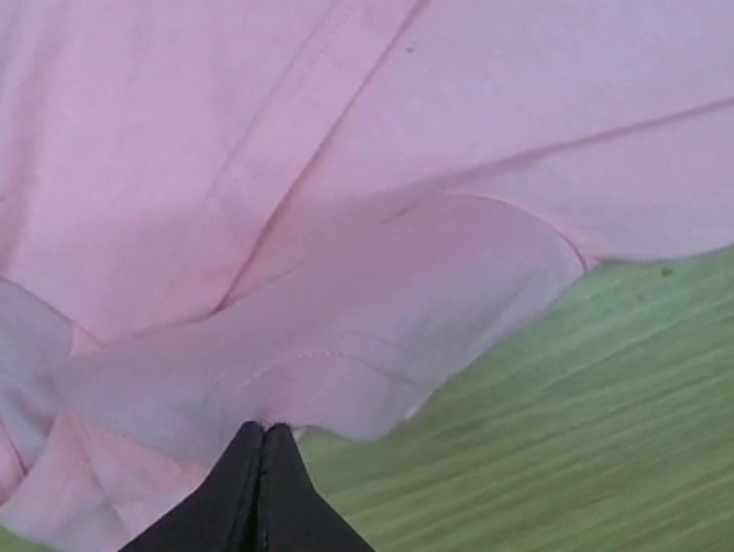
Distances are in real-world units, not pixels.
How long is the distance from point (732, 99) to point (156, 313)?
219 mm

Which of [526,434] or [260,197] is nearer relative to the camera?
[260,197]

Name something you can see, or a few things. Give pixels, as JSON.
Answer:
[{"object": "cloth", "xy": [313, 334]}]

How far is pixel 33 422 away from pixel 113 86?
12.3 cm

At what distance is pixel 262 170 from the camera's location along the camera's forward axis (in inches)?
10.99

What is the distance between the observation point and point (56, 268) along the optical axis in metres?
0.274

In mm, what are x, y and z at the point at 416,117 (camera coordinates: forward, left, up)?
(288, -17, 55)

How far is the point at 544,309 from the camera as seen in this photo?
0.300 meters

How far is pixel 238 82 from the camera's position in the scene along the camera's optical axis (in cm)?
27.7

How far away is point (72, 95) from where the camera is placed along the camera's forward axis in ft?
0.885

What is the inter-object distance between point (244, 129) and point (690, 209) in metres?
0.161

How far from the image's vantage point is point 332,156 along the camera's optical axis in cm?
28.5

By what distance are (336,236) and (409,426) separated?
0.255 feet

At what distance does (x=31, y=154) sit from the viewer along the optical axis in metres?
0.268

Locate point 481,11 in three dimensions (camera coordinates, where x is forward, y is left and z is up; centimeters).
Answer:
(28.7, -3.9, 9.0)

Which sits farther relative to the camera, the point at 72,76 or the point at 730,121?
the point at 730,121

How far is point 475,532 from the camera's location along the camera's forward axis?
1.021ft
